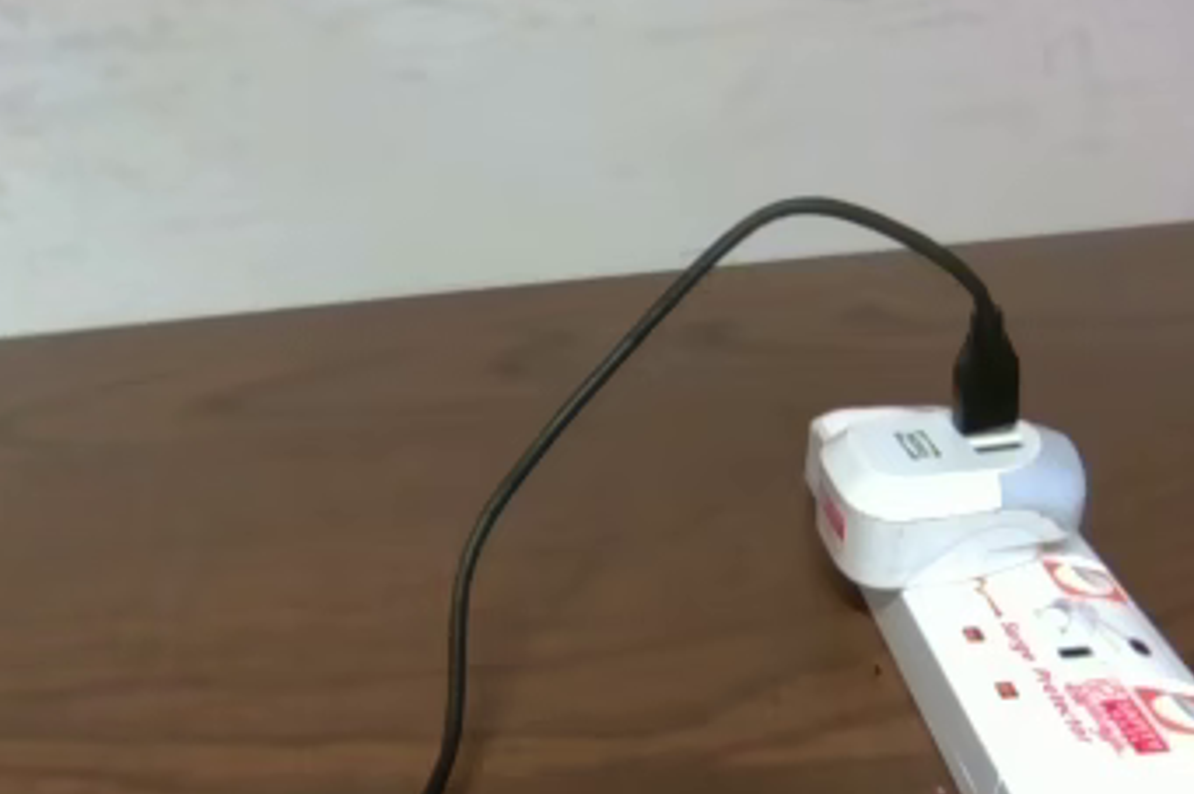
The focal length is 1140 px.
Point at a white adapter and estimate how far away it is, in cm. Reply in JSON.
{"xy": [1101, 757], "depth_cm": 26.6}
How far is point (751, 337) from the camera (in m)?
0.524
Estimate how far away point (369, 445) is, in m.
0.478
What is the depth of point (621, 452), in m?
0.451
